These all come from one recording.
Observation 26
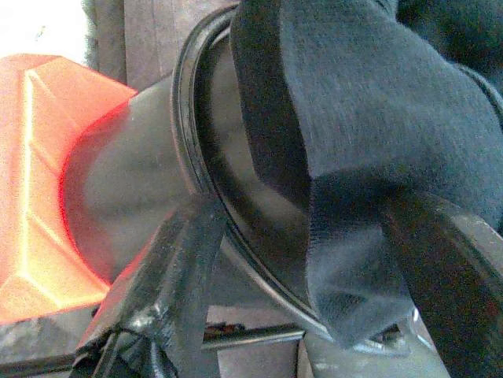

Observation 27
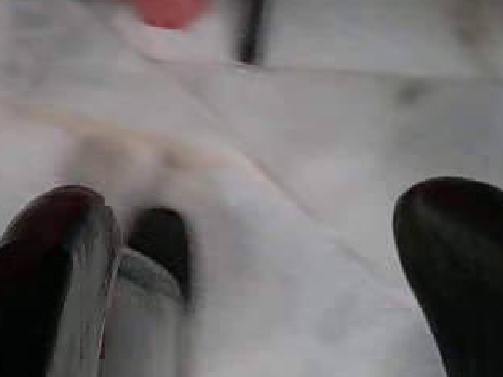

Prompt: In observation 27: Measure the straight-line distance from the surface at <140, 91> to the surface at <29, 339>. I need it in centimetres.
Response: 57.4

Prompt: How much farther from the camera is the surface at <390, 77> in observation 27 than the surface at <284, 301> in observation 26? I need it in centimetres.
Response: 48.7

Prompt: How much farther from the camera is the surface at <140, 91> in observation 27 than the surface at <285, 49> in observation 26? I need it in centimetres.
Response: 52.9

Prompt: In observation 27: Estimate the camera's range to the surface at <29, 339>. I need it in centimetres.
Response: 5.9

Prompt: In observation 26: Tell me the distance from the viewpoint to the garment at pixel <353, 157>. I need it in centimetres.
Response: 9.0

